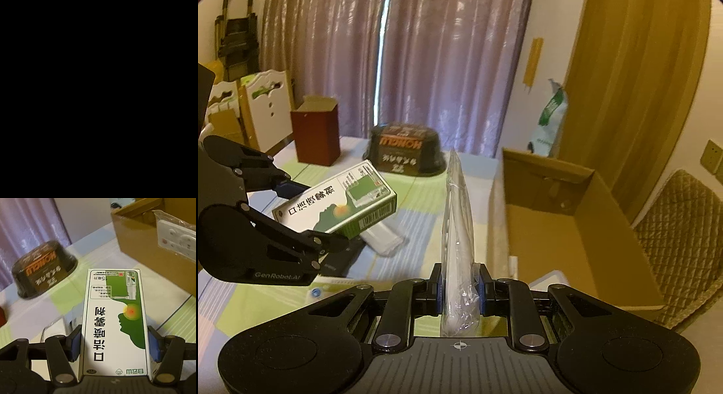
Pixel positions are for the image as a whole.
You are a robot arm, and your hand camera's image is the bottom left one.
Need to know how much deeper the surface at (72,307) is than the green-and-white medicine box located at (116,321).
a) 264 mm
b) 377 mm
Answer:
a
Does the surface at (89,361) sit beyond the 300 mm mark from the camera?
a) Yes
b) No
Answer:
b
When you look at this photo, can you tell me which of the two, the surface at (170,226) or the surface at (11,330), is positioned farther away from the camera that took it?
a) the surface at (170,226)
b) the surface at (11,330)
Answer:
b
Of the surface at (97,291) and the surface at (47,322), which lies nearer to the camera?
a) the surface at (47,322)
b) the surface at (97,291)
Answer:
b
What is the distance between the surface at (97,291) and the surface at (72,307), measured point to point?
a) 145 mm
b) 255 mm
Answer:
b
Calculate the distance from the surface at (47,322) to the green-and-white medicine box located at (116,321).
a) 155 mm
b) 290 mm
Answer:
b
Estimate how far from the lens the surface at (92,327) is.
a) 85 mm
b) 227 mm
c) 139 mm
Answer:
c
